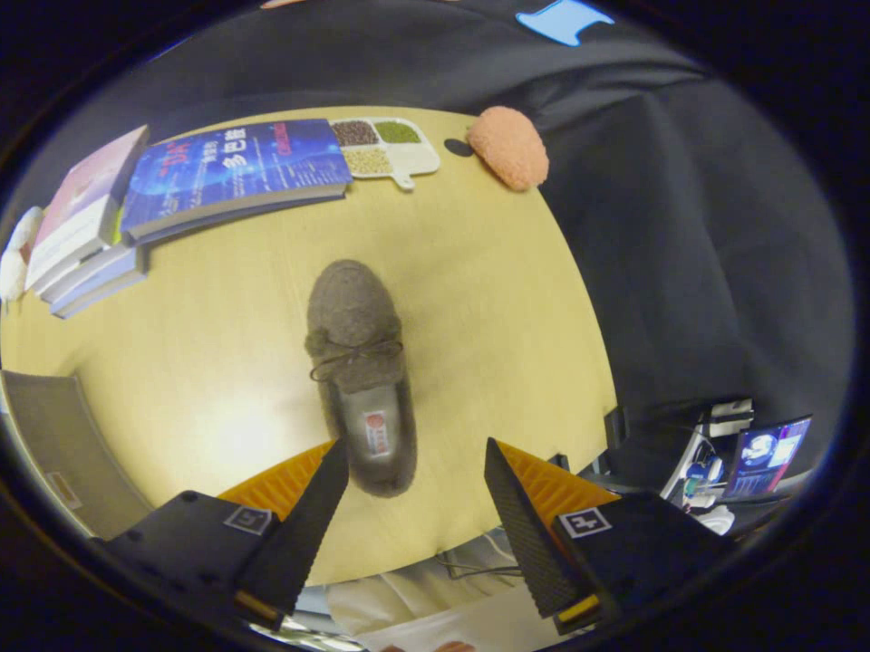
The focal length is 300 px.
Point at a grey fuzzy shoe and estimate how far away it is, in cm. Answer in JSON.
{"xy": [352, 320], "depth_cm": 22.8}
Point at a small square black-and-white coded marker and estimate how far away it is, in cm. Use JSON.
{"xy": [251, 519], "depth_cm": 5.9}
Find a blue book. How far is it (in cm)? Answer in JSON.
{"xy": [230, 173], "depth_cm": 21.8}
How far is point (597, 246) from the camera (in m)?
0.822
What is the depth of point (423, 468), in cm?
29.5
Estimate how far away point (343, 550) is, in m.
0.233
